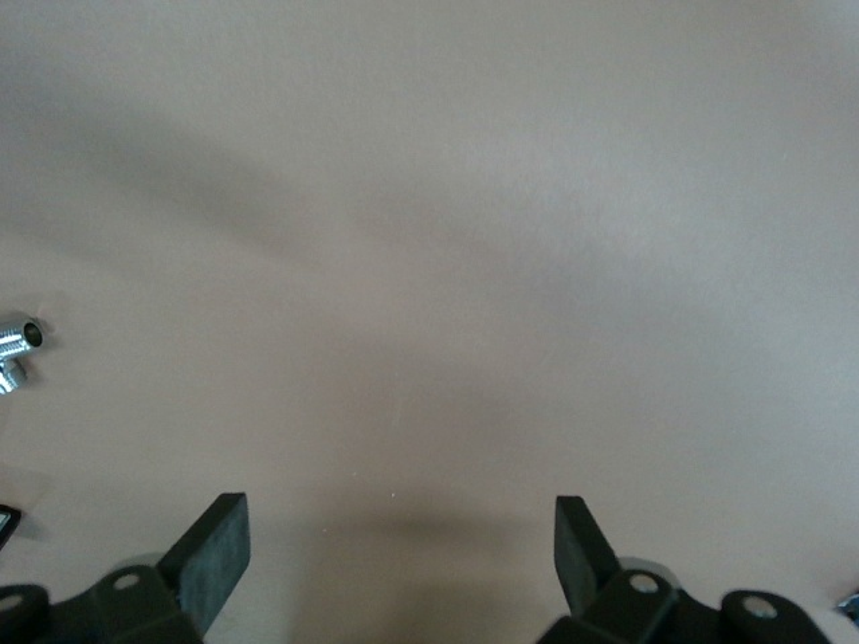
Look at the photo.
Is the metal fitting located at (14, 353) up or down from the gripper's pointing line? Move the gripper up.
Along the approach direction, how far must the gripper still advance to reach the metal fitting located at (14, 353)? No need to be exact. Estimated 0.12 metres.
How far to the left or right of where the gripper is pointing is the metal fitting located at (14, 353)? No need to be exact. Maybe 0.22 metres left.
